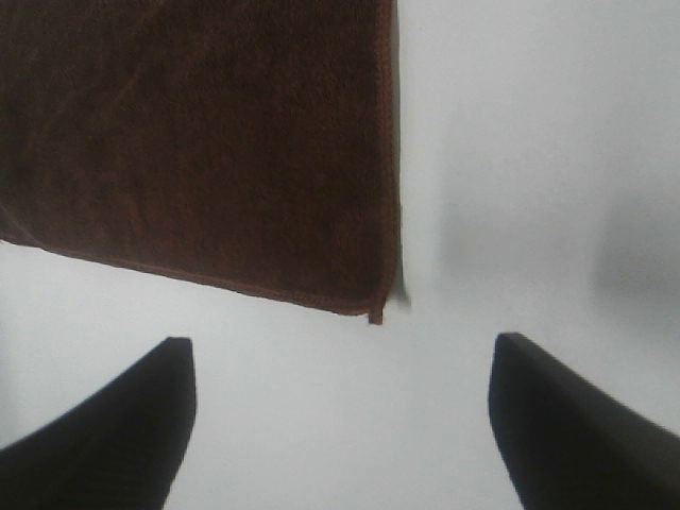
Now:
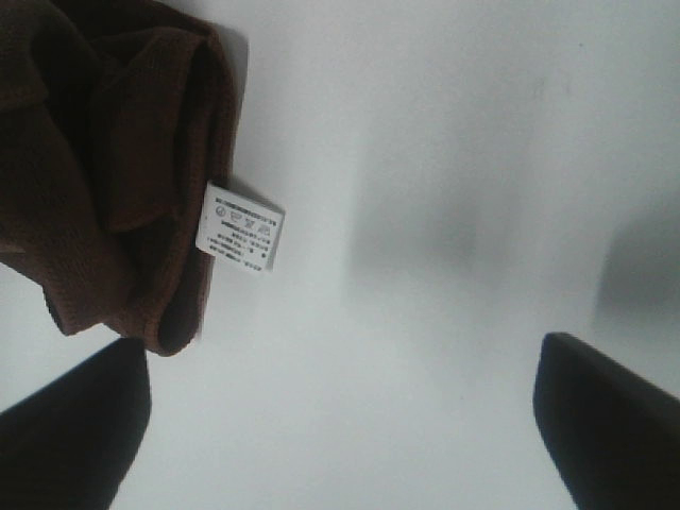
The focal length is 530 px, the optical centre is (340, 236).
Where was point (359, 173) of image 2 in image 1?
out of view
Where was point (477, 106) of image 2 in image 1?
out of view
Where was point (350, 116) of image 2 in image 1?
out of view
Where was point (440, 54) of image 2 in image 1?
out of view
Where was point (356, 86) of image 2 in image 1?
out of view
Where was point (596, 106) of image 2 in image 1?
out of view
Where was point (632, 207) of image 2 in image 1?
out of view
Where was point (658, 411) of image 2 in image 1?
on the gripper
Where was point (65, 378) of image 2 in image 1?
on the gripper
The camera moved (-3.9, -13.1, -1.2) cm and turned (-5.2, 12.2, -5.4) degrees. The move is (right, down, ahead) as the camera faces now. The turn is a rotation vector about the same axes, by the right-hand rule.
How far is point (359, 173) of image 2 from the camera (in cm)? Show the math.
Same point in image 1: out of view, so can't triangulate
Depth ≈ 16.8 cm
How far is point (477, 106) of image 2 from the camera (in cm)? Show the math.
Same point in image 1: out of view, so can't triangulate
Depth ≈ 14.8 cm
